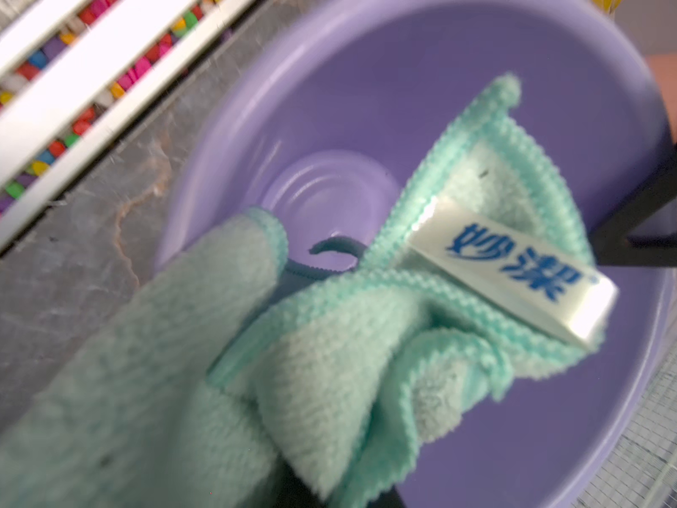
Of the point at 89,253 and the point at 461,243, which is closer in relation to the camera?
the point at 461,243

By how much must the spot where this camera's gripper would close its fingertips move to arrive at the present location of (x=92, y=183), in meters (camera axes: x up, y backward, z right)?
(0.085, -0.053, -0.135)

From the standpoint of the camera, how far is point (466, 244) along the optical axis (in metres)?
0.063

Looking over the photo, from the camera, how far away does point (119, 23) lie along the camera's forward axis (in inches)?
5.65

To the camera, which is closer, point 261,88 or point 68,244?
point 261,88

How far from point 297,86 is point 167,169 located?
132mm

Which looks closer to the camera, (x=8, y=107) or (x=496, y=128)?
(x=496, y=128)

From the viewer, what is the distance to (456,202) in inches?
2.59

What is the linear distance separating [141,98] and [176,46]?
34 mm

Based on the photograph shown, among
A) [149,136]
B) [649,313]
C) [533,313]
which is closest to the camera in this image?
[533,313]

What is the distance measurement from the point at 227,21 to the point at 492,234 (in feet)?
0.635

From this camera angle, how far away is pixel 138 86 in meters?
0.153

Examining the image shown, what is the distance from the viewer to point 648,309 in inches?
4.94

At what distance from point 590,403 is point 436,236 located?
13.4 centimetres

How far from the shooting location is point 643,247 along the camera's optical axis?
107 millimetres

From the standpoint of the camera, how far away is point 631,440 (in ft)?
1.771

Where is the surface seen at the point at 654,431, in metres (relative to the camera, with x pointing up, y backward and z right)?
(-0.296, -0.528, 0.563)

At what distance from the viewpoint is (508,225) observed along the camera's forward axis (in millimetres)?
65

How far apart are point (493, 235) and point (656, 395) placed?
0.778 m

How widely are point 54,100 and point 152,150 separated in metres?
0.046

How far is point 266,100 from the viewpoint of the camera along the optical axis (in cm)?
6.4

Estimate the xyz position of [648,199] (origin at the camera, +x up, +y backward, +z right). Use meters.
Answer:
(0.018, -0.102, 0.109)

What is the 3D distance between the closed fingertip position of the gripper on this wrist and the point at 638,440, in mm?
746

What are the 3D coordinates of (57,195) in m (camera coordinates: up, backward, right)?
(0.028, -0.143, -0.146)

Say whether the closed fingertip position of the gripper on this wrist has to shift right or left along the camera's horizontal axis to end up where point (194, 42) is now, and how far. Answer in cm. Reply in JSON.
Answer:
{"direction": "left", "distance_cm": 8.7}

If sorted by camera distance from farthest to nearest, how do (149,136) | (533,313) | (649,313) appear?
(149,136) → (649,313) → (533,313)

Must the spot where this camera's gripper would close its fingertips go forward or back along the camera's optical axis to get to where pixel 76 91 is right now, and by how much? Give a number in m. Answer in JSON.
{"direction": "forward", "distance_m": 0.046}
